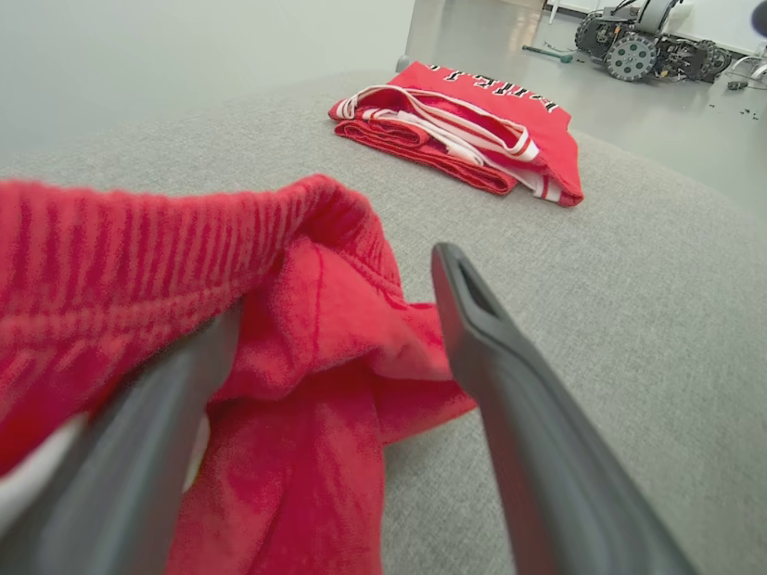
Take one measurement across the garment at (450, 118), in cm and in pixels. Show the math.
Real span ≈ 17.0 cm
Edge pixels: (368, 87), (577, 166)
Apparent span = √((577 - 368)² + (166 - 87)²) = 223 px
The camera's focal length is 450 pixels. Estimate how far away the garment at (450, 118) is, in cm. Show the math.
Distance from the camera = focal length · real span / apparent span = 450 · 17.0 / 223 = 34.3 cm
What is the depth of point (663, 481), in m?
0.173
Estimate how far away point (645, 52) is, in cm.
264.9
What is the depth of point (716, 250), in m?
0.308
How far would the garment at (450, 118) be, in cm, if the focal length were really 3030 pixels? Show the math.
Distance from the camera = focal length · real span / apparent span = 3030 · 17.0 / 223 = 231.0 cm
